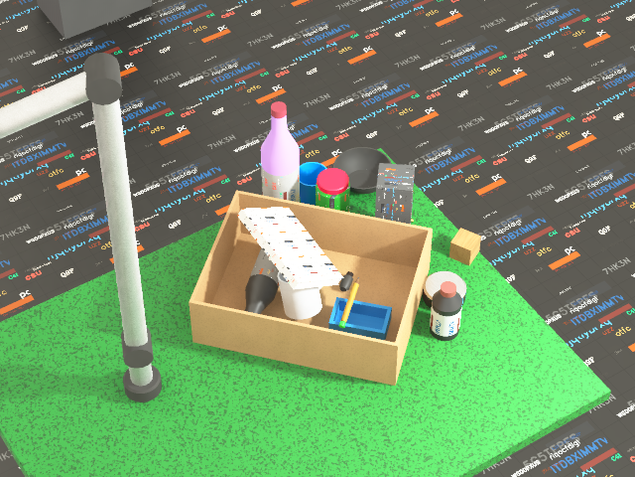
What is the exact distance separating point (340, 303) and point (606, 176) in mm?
1782

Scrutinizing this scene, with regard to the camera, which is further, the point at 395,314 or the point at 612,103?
the point at 612,103

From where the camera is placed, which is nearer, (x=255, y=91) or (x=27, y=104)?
(x=27, y=104)

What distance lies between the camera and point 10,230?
433.1cm

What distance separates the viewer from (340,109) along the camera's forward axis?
4.668m

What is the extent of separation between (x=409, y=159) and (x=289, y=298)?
1723 millimetres

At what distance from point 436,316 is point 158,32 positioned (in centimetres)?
234.6

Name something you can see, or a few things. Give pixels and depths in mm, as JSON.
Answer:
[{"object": "bottle", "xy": [280, 158], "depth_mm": 2949}, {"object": "block", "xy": [464, 246], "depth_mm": 2993}]

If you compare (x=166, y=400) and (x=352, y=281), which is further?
(x=352, y=281)

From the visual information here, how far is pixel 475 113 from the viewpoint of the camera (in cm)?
465.5

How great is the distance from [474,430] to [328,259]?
432 mm

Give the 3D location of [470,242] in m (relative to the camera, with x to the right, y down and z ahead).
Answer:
(0.306, 0.009, 3.000)

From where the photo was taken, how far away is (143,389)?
2.773 meters

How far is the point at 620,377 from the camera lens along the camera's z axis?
397.5 cm

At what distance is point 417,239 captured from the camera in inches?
116.17

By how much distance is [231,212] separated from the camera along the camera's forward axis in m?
2.963

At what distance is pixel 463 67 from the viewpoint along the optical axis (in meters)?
4.800

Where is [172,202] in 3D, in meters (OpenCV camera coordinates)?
(-0.426, -0.106, 4.404)
